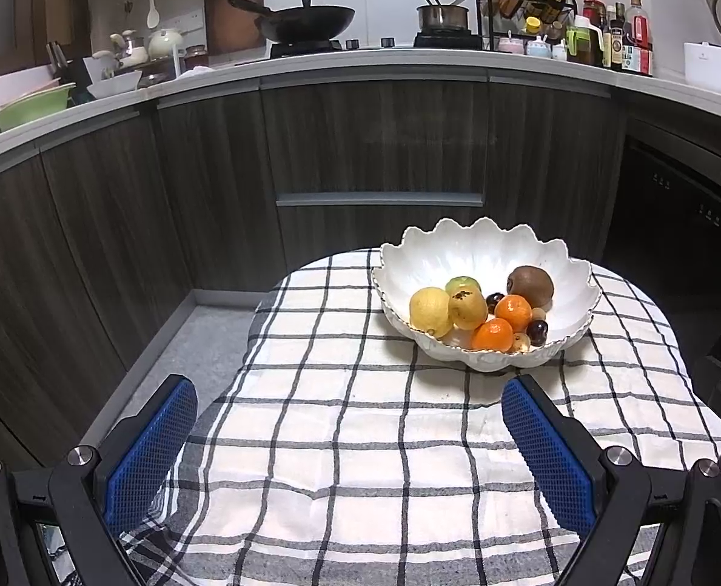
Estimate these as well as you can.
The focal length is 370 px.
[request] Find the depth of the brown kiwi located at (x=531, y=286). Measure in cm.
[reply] 43.6 cm.
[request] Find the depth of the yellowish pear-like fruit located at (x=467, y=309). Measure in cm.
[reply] 37.0 cm.
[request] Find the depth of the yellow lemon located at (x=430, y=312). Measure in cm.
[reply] 40.4 cm.
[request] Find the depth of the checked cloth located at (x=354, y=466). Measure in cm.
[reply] 30.5 cm.
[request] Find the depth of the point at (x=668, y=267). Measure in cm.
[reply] 63.2 cm.
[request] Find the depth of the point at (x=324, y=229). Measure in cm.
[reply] 107.8 cm.
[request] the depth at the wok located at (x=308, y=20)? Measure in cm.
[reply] 88.2 cm.
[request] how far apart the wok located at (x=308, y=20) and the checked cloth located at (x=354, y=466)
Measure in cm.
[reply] 112.6 cm.
